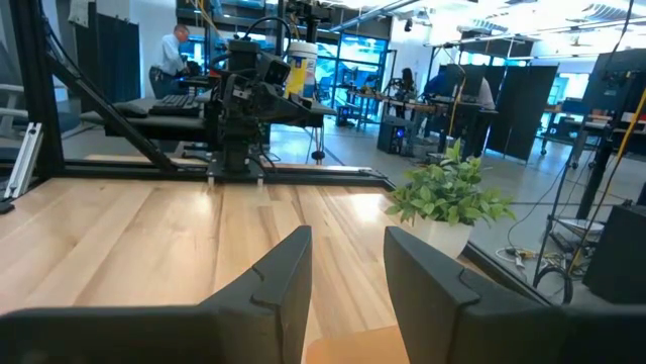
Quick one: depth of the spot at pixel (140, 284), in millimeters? Measured from the camera, the spot at pixel (140, 284) is 379 millimeters away.
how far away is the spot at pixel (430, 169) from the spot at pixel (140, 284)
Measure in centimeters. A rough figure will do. The spot at pixel (140, 284) and the spot at pixel (430, 169) are 41 centimeters apart.
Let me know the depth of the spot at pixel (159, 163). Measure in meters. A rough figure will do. The spot at pixel (159, 163) sits 0.70 meters from the camera.
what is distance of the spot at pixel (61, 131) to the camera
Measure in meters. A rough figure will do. The distance between the lens and the spot at pixel (61, 131) is 0.65 meters.
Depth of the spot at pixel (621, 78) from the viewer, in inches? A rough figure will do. The estimated depth of the spot at pixel (621, 78) from the camera is 70 inches.
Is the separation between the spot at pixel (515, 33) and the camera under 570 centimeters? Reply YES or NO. YES
